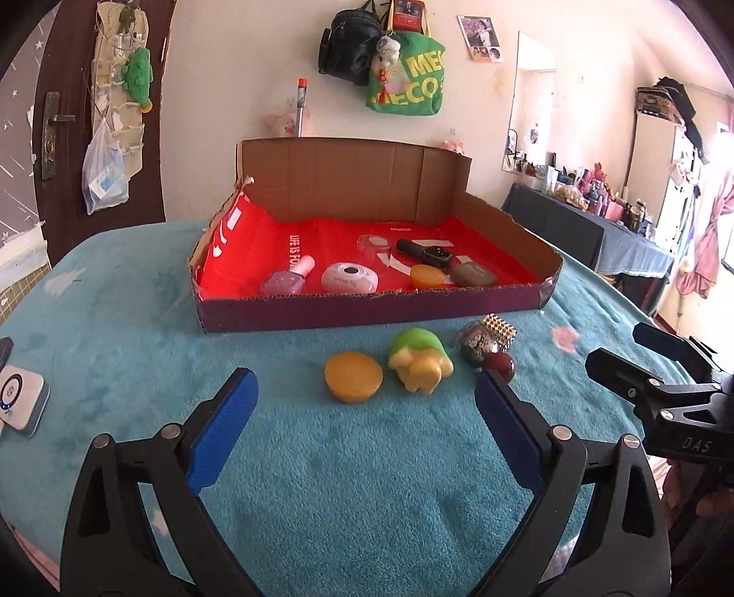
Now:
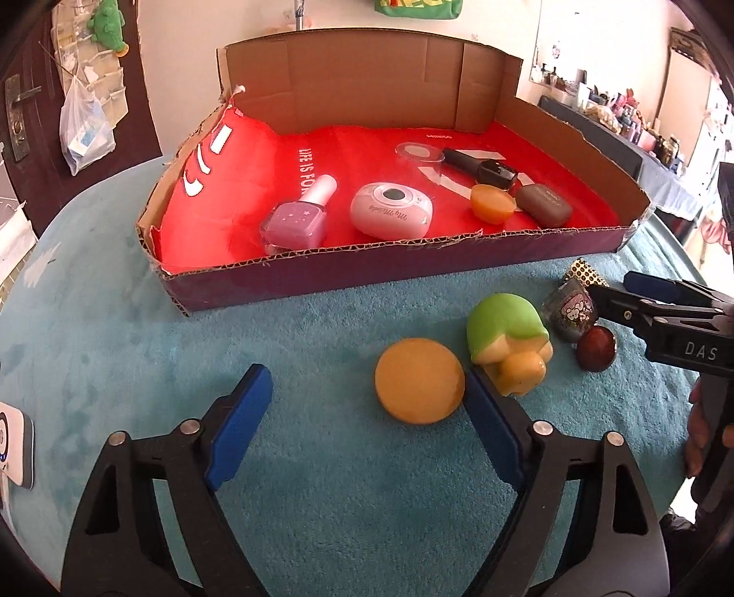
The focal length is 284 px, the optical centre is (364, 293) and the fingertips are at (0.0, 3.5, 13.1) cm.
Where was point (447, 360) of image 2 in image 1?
[371, 365]
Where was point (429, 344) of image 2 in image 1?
[359, 355]
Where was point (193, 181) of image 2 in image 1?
[216, 247]
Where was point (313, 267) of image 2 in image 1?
[293, 309]
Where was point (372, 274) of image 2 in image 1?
[331, 319]
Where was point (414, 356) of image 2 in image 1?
[349, 361]
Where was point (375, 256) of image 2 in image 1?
[331, 303]
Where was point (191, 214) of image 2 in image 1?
[215, 269]
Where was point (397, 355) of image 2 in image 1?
[339, 359]
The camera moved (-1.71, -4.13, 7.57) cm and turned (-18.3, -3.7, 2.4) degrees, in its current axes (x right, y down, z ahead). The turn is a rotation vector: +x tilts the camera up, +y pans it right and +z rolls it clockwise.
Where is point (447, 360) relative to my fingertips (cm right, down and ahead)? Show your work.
Match in image 1: (371, 365)
Lens distortion: small
Without the rotation = (371, 365) rotated by (18.3, 3.7, -2.4) degrees = (390, 272)
Shift in y = 272 - 360 = -88 px
Pixels from centre = 272 - 293 = -21 px
Depth = (focal length * move down - pixels from centre * move ahead) / shift = (284 * (-4.13) - (-21) * 7.57) / (-88) = (-1172.92 - (-158.97)) / (-88) = -1013.95 / (-88) = 11.5 cm
Right of the camera ~ 3.5 cm
Down from the camera ~ 2.9 cm
From the fingertips = (right, down, depth) - fingertips = (3.5, 2.9, 11.5) - (0.0, 3.5, 13.1) = (3.5, -0.6, -1.6) cm
Between the fingers? maybe
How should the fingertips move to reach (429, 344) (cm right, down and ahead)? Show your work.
Match in image 1: (359, 355)
Lens distortion: small
Without the rotation = (359, 355) rotated by (18.3, 3.7, -2.4) degrees = (378, 263)
Shift in y = 263 - 344 = -81 px
Pixels from centre = 263 - 293 = -30 px
Depth = (focal length * move down - pixels from centre * move ahead) / shift = (284 * (-4.13) - (-30) * 7.57) / (-81) = (-1172.92 - (-227.1)) / (-81) = -945.82 / (-81) = 11.7 cm
Right of the camera = (x - centre x) * depth / focal length = (429 - 364) * 11.7 / 284 = 2.7 cm
Down from the camera = (y - centre y) * depth / focal length = (344 - 293) * 11.7 / 284 = 2.1 cm
From the fingertips = (right, down, depth) - fingertips = (2.7, 2.1, 11.7) - (0.0, 3.5, 13.1) = (2.7, -1.4, -1.4) cm
Between the fingers? maybe
